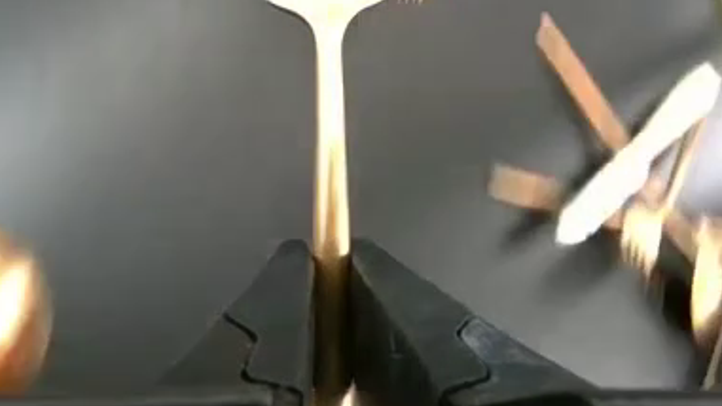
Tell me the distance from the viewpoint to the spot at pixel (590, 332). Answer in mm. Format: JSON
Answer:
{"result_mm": 349}
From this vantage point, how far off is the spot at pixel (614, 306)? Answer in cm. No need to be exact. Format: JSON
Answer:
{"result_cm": 37}
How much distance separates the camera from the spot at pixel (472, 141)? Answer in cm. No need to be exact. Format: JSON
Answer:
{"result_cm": 33}
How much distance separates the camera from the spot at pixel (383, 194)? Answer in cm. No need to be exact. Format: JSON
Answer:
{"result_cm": 29}
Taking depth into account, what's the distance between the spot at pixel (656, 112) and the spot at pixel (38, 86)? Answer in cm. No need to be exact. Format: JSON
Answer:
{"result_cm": 38}
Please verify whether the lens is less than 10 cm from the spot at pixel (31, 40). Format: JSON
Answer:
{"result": false}
